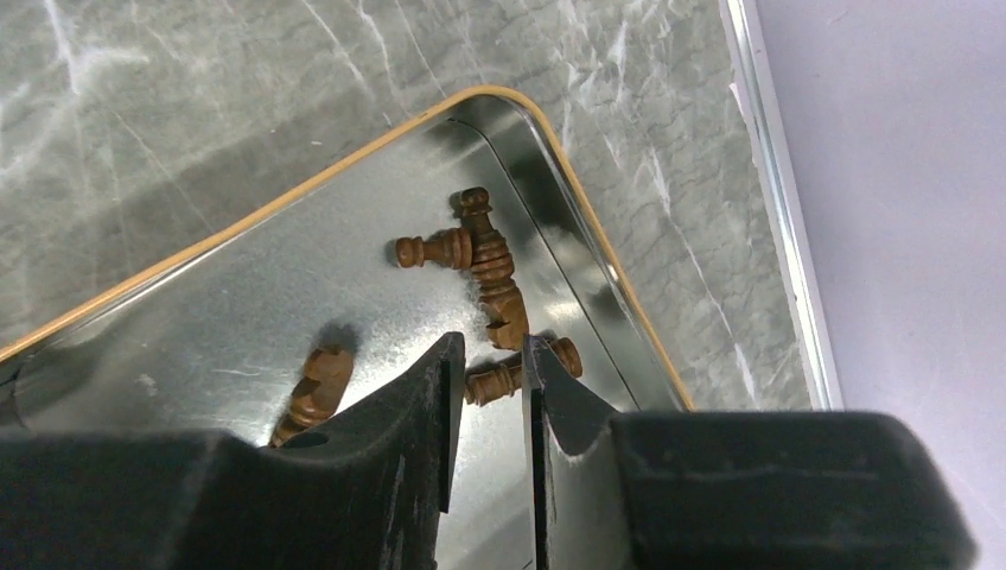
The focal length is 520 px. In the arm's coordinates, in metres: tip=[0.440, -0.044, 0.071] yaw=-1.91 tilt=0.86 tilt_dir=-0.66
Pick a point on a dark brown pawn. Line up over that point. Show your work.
Dark brown pawn: at (490, 385)
Going straight down, the gripper lands at: (445, 318)
Error right in the picture ≈ 0.015 m
Error up in the picture ≈ -0.025 m
Picture right, in the arm's axes = (cos(yaw), sin(yaw)) = (cos(-1.91), sin(-1.91)) = (-0.333, -0.943)
Picture up, in the arm's axes = (-sin(yaw), cos(yaw)) = (0.943, -0.333)
Move = error right × picture right + error up × picture up = 0.015 × (-0.333, -0.943) + (-0.025) × (0.943, -0.333) = (-0.029, -0.006) m
Target = tip + move = (0.440, -0.044) + (-0.029, -0.006) = (0.411, -0.050) m
Length of the move = √((-0.029)² + (-0.006)²) = 0.030 m
Lined up before the move (within 0.02 m)? 0.030 ≥ 0.02, so no
